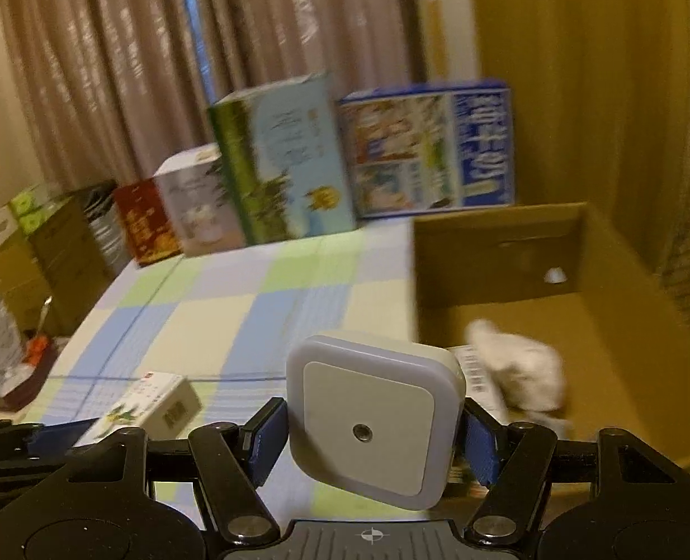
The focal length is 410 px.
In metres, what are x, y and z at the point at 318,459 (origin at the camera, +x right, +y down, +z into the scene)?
(-0.010, 0.062, 0.137)

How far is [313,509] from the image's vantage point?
327 millimetres

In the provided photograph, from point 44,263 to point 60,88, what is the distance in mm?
965

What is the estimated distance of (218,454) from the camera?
8.1cm

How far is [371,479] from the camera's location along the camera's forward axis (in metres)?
0.130

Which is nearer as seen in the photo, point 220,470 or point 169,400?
point 220,470

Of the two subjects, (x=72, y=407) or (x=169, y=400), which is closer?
(x=169, y=400)

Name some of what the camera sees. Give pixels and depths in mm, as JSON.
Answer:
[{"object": "open cardboard box", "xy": [636, 332], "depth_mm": 324}, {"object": "white square night light", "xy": [369, 413], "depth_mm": 125}, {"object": "ointment box", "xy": [151, 408], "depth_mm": 210}]

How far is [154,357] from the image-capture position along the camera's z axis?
552 millimetres

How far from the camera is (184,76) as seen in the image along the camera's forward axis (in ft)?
4.694

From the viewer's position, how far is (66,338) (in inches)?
46.07

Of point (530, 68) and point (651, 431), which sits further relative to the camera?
point (530, 68)

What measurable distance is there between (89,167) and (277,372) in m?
1.780

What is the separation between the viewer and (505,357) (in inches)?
13.51

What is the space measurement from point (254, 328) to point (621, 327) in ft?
1.488

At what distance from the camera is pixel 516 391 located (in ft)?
1.126

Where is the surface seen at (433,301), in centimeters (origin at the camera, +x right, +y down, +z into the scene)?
(11.0, 2.6, 51.3)

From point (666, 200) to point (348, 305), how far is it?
2.615 feet
